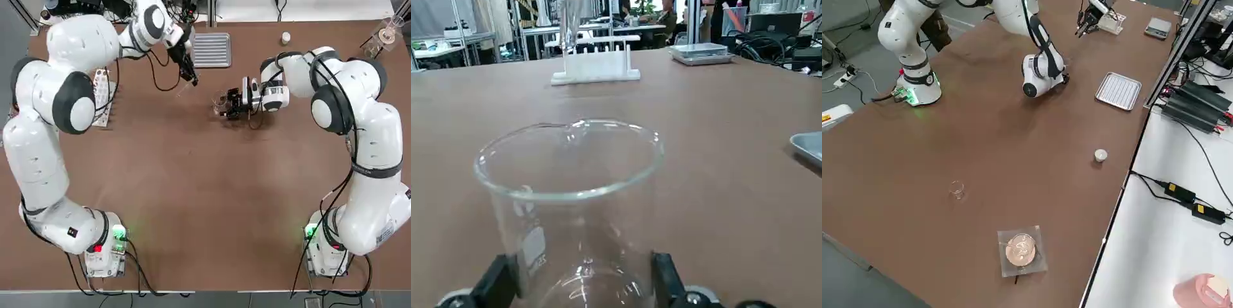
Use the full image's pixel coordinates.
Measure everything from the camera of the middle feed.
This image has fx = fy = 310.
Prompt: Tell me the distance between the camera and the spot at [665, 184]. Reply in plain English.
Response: The spot at [665, 184] appears at a camera distance of 28.5 centimetres.

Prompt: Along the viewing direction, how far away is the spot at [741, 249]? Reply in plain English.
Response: The estimated depth of the spot at [741, 249] from the camera is 20.3 centimetres.

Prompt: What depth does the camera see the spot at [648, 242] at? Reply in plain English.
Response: The z-distance from the camera to the spot at [648, 242] is 20.6 centimetres.

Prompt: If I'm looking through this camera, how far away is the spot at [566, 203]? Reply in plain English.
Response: The distance between the lens and the spot at [566, 203] is 13.4 centimetres.

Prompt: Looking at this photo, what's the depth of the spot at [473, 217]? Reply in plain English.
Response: The spot at [473, 217] is at a depth of 25.1 centimetres.

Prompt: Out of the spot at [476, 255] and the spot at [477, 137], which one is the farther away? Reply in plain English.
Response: In terms of distance to the camera, between the spot at [476, 255] and the spot at [477, 137] the larger belongs to the spot at [477, 137].

